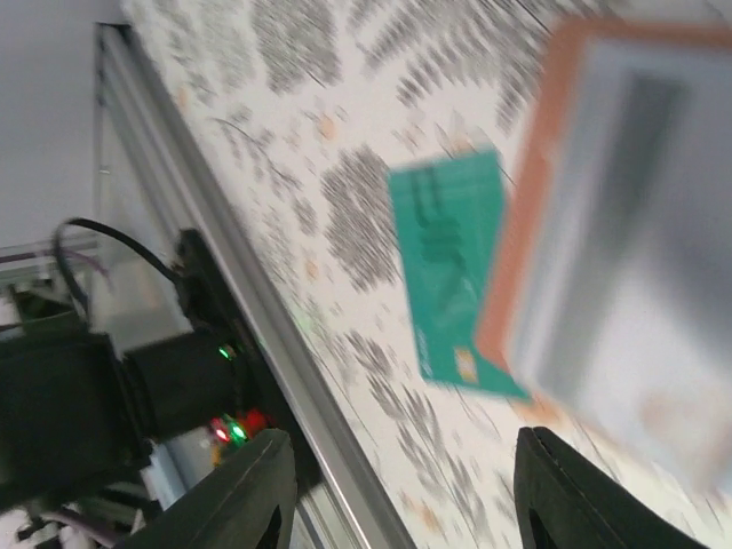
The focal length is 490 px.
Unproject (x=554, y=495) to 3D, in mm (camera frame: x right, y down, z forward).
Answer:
(28, 33, 71)

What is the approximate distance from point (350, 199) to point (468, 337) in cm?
8.0

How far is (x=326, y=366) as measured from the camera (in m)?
0.263

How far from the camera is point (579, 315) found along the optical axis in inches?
5.16

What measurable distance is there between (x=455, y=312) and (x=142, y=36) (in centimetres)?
33.1

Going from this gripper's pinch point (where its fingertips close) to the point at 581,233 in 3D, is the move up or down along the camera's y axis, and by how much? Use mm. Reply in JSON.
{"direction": "up", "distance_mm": 46}

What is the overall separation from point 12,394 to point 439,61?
0.244m

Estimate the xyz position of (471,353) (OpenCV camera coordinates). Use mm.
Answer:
(39, 29, 176)

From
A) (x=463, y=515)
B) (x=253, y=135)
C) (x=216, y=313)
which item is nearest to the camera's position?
(x=463, y=515)

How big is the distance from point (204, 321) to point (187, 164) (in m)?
0.112

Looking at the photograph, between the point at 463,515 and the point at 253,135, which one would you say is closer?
the point at 463,515

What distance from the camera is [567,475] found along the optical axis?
0.225ft

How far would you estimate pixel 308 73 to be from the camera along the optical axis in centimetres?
21.8

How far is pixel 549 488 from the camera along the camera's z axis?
0.075 metres

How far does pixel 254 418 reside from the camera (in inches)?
12.64

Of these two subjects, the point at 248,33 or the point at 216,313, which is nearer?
the point at 248,33

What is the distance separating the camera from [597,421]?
131mm

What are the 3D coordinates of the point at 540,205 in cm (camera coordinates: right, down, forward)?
(5.0, -2.0, 13.8)

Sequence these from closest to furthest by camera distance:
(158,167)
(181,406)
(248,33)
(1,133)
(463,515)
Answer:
(463,515), (248,33), (181,406), (158,167), (1,133)

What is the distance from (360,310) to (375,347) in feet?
0.059

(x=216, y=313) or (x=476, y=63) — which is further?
(x=216, y=313)

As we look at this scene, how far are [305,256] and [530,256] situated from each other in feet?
0.446

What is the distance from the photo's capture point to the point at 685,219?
0.102 metres

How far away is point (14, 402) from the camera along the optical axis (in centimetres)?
24.2

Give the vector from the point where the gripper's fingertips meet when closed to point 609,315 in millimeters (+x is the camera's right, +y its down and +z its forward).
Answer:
(54, -24, 27)

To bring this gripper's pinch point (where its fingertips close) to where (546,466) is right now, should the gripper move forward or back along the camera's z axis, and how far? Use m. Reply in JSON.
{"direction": "back", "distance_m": 0.019}

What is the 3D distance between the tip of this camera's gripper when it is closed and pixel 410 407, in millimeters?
122
